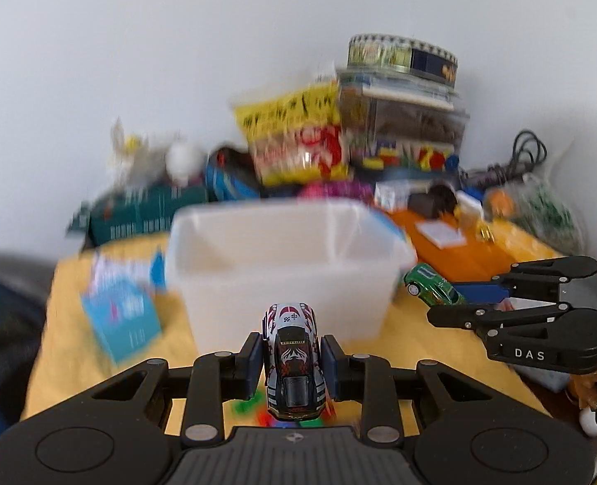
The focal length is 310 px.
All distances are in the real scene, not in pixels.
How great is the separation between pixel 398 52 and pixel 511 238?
16.60 inches

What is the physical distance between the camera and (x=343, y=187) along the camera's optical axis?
0.694 metres

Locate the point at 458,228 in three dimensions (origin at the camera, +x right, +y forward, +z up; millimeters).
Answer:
(302, 529, 33)

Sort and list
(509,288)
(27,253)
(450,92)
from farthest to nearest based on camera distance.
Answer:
(27,253)
(450,92)
(509,288)

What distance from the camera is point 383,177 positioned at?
671mm

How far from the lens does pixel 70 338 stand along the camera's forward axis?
12.99 inches

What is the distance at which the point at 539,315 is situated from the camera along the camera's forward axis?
14.8 centimetres

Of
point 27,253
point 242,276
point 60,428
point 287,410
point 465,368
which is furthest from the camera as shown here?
point 27,253

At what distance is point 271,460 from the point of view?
0.049 metres

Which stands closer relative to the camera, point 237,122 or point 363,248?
point 363,248

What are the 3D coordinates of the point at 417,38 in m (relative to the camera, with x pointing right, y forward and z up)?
(0.346, 0.705, 0.603)

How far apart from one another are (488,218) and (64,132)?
3.219ft

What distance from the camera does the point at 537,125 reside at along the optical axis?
494mm

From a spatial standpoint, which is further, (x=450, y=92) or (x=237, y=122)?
(x=237, y=122)

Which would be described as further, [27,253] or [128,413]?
[27,253]

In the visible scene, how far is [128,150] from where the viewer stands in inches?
21.00

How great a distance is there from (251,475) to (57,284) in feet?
1.813

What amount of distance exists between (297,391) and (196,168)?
64.4 centimetres

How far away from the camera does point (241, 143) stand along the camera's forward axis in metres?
0.766

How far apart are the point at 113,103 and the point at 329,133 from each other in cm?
52.8

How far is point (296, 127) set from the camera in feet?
2.202

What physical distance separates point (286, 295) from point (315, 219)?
18.1cm

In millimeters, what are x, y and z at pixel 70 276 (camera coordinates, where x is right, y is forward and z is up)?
(-391, 422, -49)
